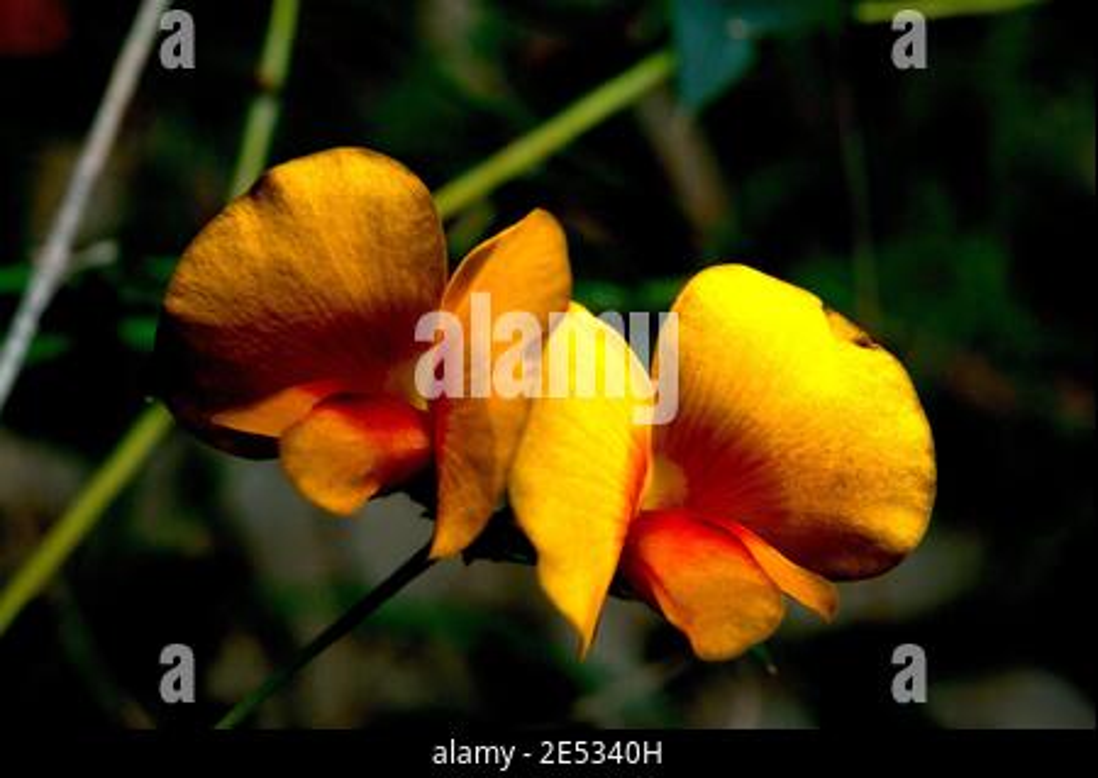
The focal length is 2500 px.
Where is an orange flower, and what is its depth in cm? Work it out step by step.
Pixel: (725, 467)
Edges: (530, 535), (916, 403)
Size in pixels = sqrt((916 - 530)^2 + (535 - 403)^2) = 408 px
Physical size ≈ 1.4 cm
Depth = focal length * physical size / size in pixels = 2500 * 1.4 / 408 = 8.6 cm
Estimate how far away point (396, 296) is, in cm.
8.4
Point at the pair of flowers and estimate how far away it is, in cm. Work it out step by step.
Pixel: (567, 464)
Edges: (172, 281), (925, 523)
Size in pixels = sqrt((925 - 172)^2 + (523 - 281)^2) = 791 px
Physical size ≈ 2.6 cm
Depth = focal length * physical size / size in pixels = 2500 * 2.6 / 791 = 8.2 cm
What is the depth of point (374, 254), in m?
0.083
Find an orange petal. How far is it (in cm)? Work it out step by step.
Pixel: (481, 406)
Edges: (447, 554), (535, 210)
Size in pixels = sqrt((535 - 447)^2 + (554 - 210)^2) = 355 px
Physical size ≈ 1.1 cm
Depth = focal length * physical size / size in pixels = 2500 * 1.1 / 355 = 7.7 cm
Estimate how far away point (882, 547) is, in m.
0.085
